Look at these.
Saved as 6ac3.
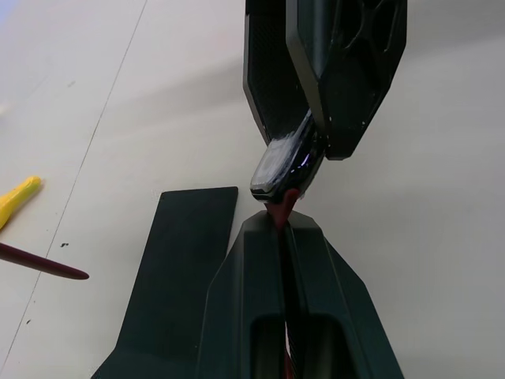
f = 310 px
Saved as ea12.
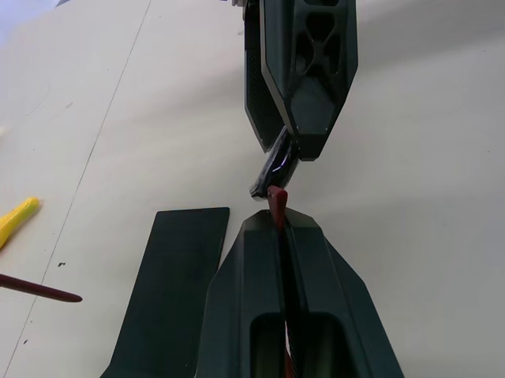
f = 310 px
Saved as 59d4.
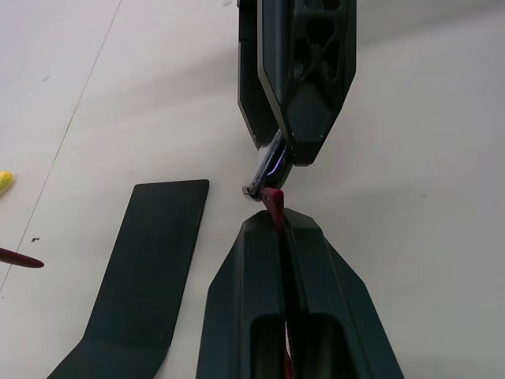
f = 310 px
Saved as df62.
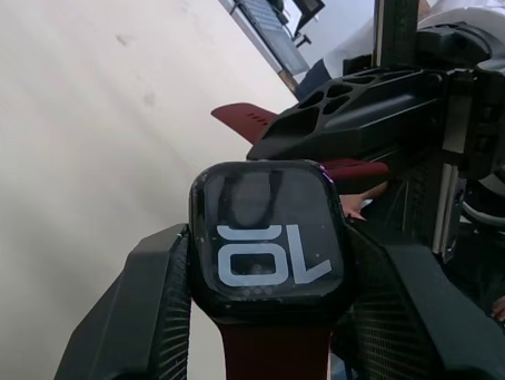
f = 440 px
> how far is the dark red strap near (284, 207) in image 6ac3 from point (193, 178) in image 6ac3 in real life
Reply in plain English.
Roughly 6.5 inches.
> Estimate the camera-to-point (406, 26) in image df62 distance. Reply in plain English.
It's 5.6 inches away.
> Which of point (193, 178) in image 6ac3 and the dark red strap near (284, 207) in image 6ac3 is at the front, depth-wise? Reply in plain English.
Going with the dark red strap near (284, 207) in image 6ac3.
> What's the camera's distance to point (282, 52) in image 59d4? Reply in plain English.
Its depth is about 3.3 inches.
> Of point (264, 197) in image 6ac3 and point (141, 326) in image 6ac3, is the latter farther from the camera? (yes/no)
Yes
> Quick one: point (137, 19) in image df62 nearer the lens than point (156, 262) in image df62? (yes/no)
No
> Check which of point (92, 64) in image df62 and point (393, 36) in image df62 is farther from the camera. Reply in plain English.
Point (92, 64) in image df62, by depth.
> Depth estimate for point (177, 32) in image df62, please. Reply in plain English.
16.7 inches from the camera.
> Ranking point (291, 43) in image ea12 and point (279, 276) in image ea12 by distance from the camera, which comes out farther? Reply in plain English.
Point (291, 43) in image ea12 is deeper.
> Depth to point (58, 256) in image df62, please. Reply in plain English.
Somewhere near 6.8 inches.
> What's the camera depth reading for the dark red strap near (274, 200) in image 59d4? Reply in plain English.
3.4 inches.
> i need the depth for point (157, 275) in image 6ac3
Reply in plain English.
I'd estimate 8.2 inches.
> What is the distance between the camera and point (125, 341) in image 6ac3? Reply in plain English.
Estimated at 7.8 inches.
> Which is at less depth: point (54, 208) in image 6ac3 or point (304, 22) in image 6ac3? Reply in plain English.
Point (304, 22) in image 6ac3 is closest.
